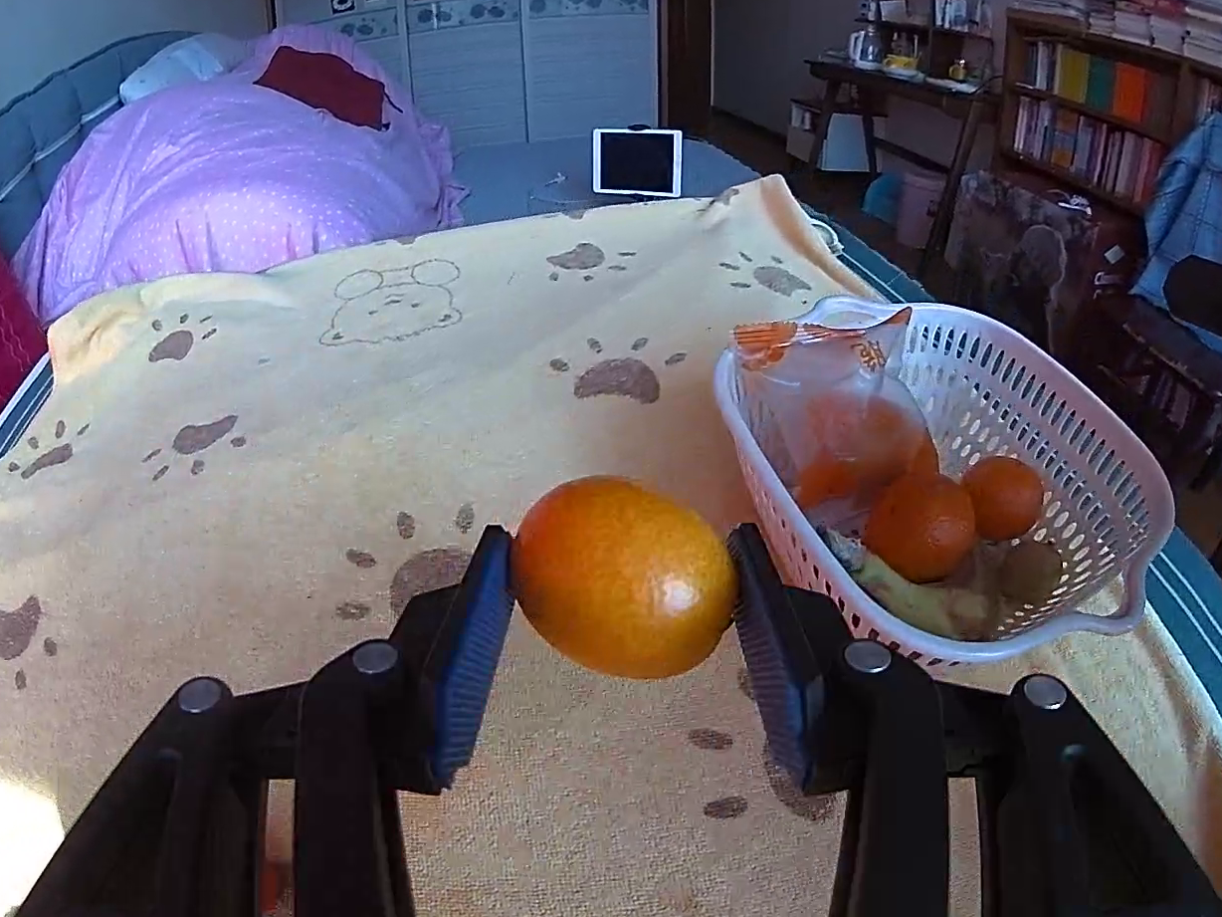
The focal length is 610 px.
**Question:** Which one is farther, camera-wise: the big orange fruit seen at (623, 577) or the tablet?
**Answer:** tablet

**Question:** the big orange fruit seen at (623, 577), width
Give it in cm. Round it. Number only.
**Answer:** 4

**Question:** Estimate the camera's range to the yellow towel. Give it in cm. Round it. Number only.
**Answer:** 27

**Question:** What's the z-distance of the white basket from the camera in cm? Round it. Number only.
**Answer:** 26

